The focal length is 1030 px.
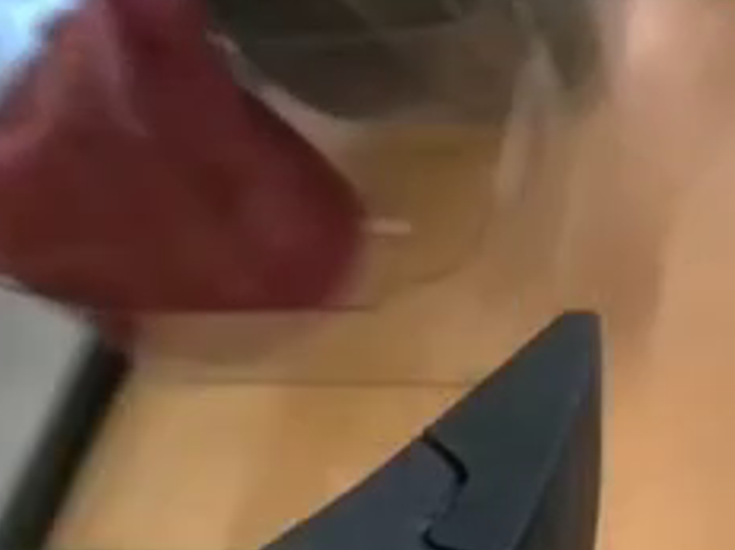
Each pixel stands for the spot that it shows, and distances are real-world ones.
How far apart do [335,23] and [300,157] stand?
0.075 metres

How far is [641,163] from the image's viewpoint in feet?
1.763

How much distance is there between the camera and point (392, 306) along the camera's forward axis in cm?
55.5

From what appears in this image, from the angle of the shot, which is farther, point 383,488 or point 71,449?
point 71,449

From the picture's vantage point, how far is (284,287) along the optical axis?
55.4 cm

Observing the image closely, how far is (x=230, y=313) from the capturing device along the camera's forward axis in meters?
0.550

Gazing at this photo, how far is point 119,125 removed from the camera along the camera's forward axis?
480mm

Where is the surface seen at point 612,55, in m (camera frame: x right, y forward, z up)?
(0.145, 0.590, 0.130)

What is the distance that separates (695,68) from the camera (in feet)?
1.832

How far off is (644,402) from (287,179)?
8.72 inches

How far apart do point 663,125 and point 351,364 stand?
0.689ft

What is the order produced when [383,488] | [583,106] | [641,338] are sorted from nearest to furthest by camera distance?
[383,488]
[641,338]
[583,106]

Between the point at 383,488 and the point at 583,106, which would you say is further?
the point at 583,106

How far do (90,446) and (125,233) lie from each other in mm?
141

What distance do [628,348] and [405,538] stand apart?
0.433 meters

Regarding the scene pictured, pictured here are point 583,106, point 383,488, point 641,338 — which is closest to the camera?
point 383,488

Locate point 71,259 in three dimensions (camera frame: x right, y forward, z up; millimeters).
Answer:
(-130, 502, 9)

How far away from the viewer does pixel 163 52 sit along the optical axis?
1.632 ft

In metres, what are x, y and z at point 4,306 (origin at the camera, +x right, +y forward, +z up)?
(-0.671, 2.137, -0.053)

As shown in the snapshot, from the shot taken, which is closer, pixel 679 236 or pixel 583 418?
pixel 583 418

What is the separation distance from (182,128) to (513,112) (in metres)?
0.186

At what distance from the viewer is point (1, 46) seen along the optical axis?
2702 mm

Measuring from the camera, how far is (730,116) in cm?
52.9
